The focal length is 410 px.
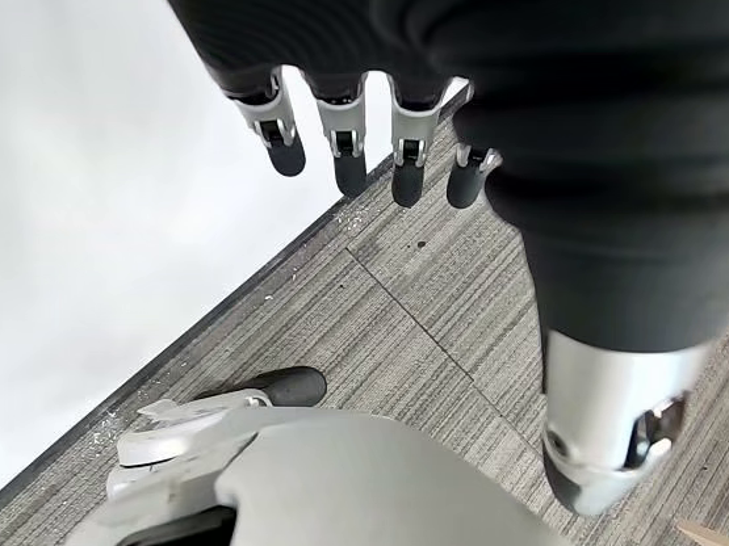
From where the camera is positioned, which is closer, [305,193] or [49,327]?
[49,327]

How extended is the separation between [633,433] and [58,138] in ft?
1.19

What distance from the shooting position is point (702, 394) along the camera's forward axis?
760mm

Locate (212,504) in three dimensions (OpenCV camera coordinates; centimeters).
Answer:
(-4.0, 6.1, 10.5)

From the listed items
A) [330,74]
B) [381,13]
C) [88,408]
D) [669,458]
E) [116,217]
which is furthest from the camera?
[669,458]

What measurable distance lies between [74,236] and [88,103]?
0.390 ft

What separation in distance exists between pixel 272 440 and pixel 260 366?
0.49m

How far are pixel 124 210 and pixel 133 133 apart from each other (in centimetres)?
7.6

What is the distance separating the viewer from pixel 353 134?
0.528 feet

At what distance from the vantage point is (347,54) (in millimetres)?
80

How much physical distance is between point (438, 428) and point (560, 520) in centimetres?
26.1

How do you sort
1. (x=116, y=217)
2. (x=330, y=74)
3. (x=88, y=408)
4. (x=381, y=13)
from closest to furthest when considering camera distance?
(x=381, y=13) < (x=330, y=74) < (x=116, y=217) < (x=88, y=408)

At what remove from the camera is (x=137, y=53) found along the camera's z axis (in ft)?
0.97

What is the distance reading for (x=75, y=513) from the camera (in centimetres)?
52.3

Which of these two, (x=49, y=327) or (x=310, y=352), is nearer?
(x=49, y=327)

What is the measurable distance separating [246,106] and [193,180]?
302 mm

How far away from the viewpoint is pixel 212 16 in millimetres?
77

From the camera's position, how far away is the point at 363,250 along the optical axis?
66.7 cm

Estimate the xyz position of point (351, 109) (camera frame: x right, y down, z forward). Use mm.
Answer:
(-4, -56, 146)

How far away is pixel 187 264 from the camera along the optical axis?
0.49 metres

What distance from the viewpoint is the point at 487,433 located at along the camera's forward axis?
0.65 metres

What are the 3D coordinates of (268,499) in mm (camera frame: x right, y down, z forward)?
(-24, 56, 99)

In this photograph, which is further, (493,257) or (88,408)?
(493,257)
